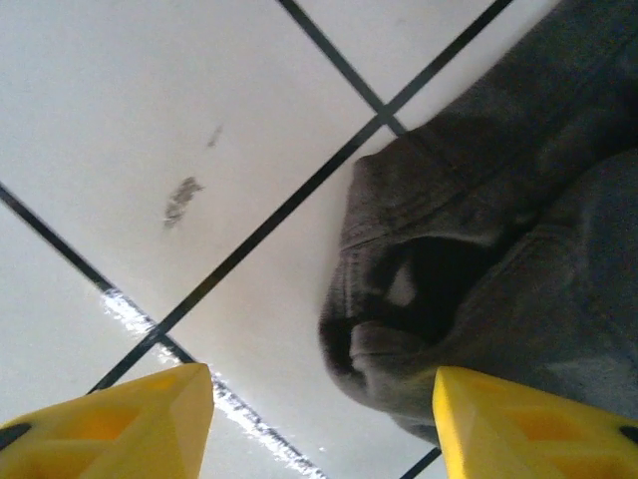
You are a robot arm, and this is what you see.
Along the line the hand is pointing, how far ahead of the fingertips does the dark cloth at pixel (490, 232) lie? Answer in cm. Round it. Number only. -> 4
By how much, and which way, is the dark cloth at pixel (490, 232) off to the side of the gripper? Answer in cm. Round it. Number only. Positive means right. -> +5
